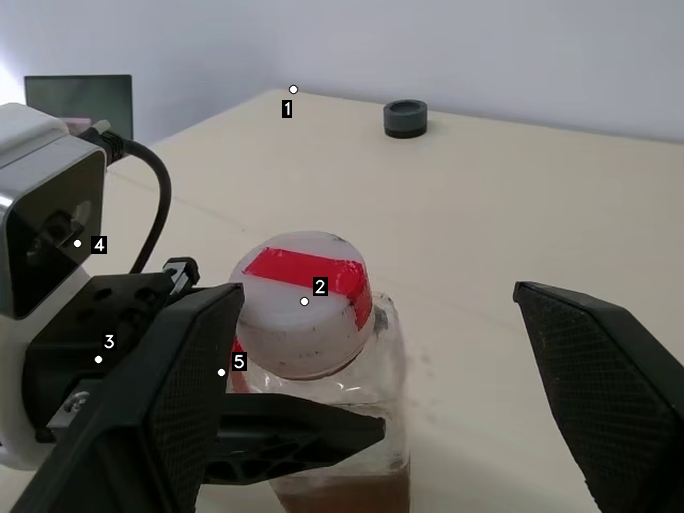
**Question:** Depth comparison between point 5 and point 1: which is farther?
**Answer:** point 1

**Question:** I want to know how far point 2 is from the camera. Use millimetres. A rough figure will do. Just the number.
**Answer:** 107

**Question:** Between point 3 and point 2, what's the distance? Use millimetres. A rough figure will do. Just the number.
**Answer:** 62

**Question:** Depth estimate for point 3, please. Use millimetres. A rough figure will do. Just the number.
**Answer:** 118

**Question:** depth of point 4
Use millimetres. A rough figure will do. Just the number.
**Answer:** 120

